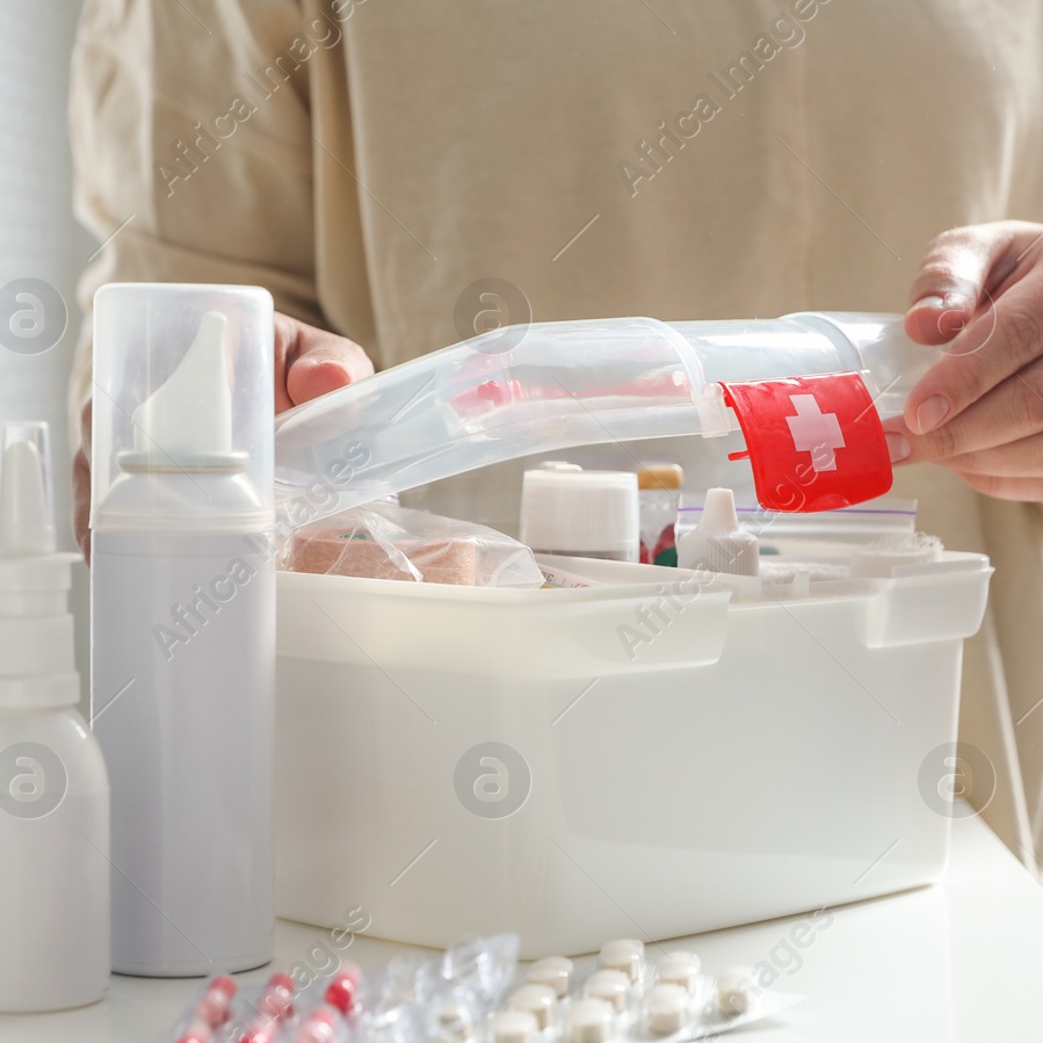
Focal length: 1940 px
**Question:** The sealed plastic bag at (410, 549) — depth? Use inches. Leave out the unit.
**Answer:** 19.1

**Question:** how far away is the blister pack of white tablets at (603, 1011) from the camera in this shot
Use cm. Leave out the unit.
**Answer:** 41.6

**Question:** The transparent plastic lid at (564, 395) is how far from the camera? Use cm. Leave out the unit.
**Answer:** 52.1

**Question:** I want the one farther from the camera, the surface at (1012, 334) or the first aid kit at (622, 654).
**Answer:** surface at (1012, 334)

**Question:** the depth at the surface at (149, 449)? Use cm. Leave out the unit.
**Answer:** 44.1

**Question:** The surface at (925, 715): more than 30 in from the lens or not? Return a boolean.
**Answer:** False

